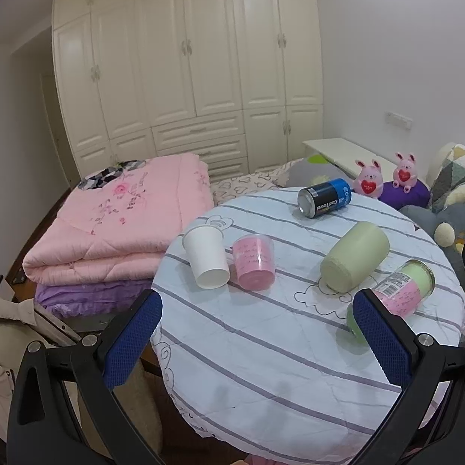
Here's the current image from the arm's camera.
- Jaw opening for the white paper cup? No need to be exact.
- 6 centimeters.
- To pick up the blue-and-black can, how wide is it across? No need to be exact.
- 6 centimeters.
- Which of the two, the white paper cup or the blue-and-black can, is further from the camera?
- The blue-and-black can.
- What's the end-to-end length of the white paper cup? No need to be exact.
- 10 centimeters.
